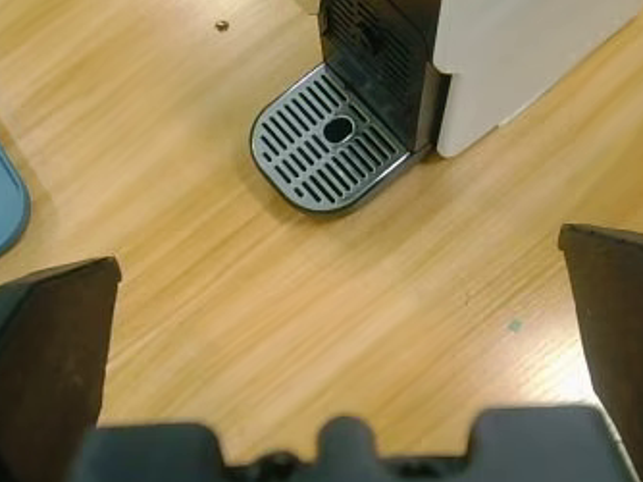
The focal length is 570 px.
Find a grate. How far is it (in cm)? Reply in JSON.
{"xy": [322, 147], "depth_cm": 34.7}
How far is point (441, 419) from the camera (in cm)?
33.1
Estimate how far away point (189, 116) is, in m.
0.383
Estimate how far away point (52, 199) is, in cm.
37.5
